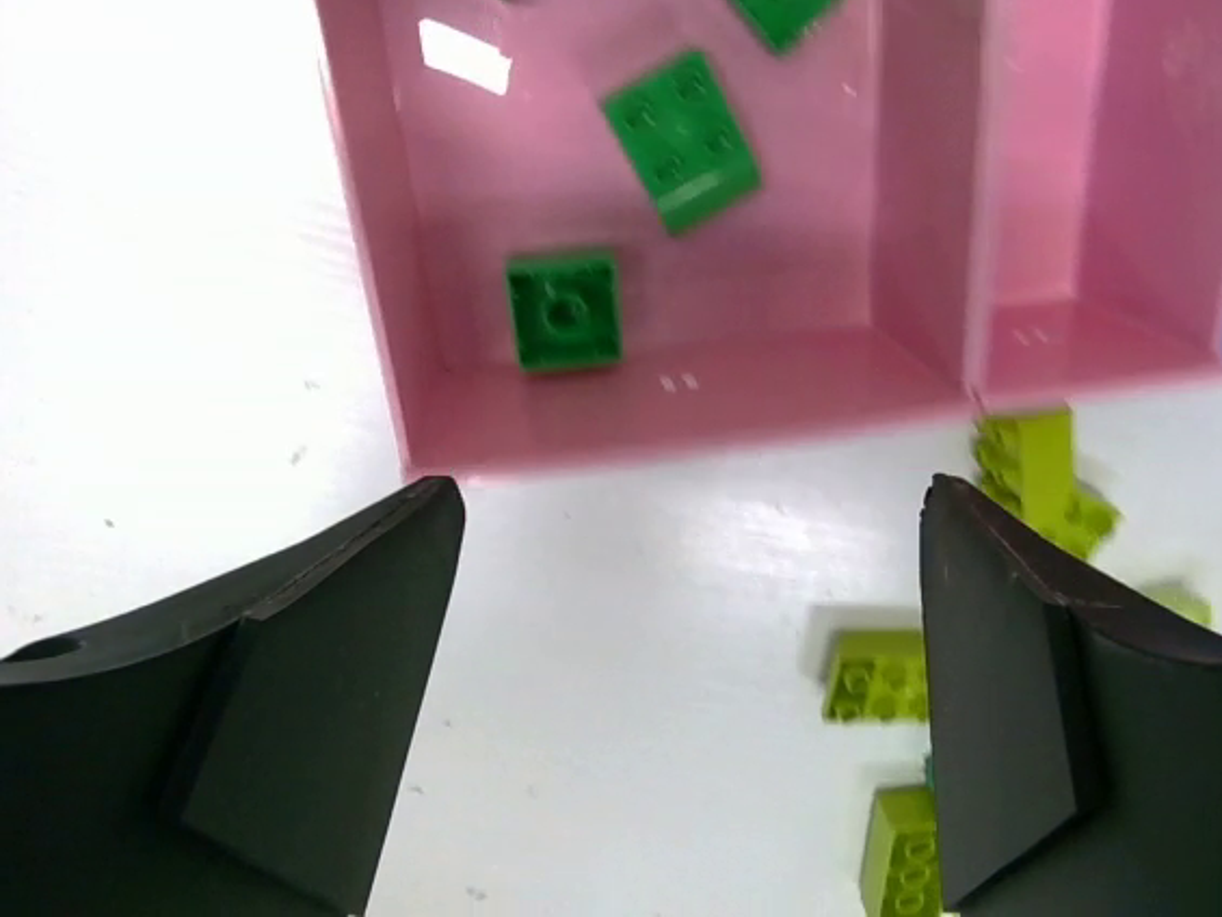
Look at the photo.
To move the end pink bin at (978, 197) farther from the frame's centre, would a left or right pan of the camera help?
Left.

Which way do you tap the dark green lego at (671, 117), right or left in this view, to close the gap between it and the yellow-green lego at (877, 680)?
Right.

